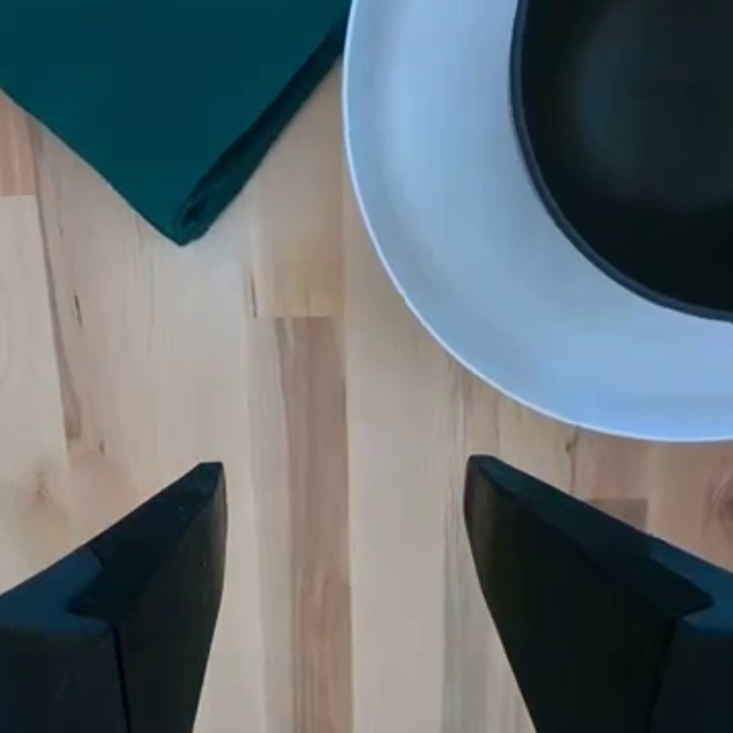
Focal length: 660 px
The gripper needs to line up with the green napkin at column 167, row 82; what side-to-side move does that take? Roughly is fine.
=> 5 cm to the left
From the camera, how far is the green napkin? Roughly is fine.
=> ~25 cm
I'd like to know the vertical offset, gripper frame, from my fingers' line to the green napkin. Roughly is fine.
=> 7 cm up
